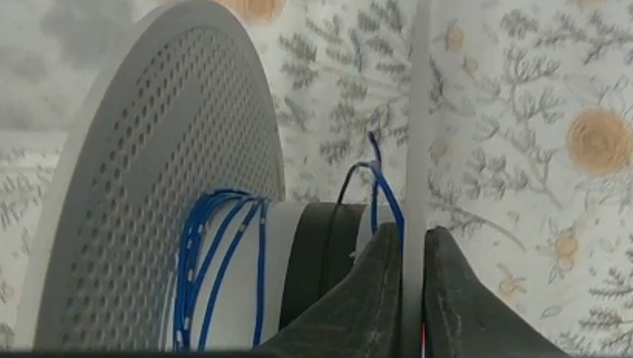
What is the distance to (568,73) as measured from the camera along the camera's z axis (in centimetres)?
38.6

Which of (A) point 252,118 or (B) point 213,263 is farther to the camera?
(A) point 252,118

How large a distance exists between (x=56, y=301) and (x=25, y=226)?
311mm

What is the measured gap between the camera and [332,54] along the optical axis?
1.322 feet

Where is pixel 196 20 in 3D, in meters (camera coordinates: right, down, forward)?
(-0.031, -0.042, 0.180)

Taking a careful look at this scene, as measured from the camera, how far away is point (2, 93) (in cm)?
42.0

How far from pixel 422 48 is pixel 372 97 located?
0.042 m

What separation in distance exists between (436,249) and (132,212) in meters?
0.069

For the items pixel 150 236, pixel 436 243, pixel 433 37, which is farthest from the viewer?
pixel 433 37

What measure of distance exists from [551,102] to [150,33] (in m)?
0.289

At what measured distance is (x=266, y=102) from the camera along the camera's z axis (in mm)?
232

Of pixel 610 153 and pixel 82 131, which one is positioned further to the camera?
pixel 610 153

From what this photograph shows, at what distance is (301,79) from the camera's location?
403mm

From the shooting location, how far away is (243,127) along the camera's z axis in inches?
8.37

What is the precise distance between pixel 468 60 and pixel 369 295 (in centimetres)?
31.7

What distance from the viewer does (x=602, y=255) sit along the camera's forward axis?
0.373m

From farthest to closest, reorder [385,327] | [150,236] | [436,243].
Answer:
[150,236], [436,243], [385,327]

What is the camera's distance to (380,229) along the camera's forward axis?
0.144 m

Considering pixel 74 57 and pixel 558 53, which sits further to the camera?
pixel 74 57

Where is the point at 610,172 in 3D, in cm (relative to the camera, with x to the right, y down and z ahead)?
(17.5, -0.4, 37.8)

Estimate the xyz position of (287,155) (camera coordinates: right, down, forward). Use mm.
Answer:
(-15, -14, 399)

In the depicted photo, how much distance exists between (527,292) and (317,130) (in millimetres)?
155

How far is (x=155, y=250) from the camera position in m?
0.166
